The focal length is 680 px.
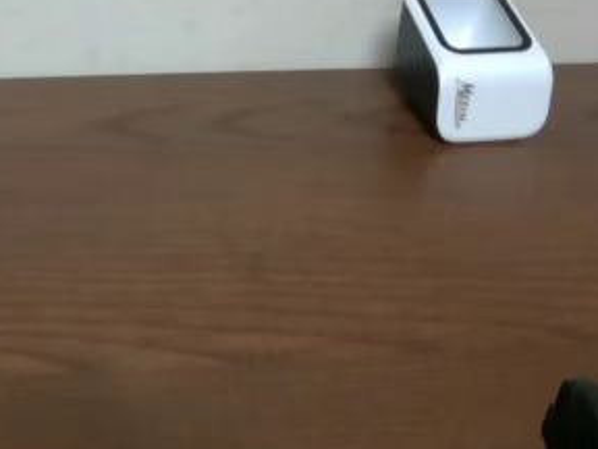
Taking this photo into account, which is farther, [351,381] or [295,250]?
[295,250]

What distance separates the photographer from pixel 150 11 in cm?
54.8

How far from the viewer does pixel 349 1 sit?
573mm

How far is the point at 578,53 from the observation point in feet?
2.114

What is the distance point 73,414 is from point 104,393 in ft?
0.055

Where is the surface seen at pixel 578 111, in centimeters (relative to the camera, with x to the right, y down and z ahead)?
(22.4, -9.3, 57.1)

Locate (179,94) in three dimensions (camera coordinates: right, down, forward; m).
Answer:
(-0.102, -0.111, 0.563)

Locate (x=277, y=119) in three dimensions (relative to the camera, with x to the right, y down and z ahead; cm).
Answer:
(-1.8, -8.4, 53.5)

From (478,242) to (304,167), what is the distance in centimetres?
12.8

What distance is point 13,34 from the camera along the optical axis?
0.543 m

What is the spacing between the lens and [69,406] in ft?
0.972

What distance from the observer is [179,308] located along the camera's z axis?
351 mm

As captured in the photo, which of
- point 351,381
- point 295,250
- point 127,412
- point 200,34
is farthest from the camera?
point 200,34

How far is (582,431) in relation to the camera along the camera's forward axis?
90mm

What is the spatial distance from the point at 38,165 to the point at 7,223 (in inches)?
2.78

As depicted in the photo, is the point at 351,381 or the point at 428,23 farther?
the point at 428,23

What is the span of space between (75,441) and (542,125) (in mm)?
423

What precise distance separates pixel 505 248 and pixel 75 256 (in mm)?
251

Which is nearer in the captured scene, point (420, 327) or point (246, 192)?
point (420, 327)

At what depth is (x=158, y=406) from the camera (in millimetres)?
301

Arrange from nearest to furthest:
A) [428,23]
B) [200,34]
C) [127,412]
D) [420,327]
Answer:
[127,412]
[420,327]
[428,23]
[200,34]

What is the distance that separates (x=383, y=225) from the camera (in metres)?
0.426

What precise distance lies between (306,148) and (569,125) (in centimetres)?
21.2
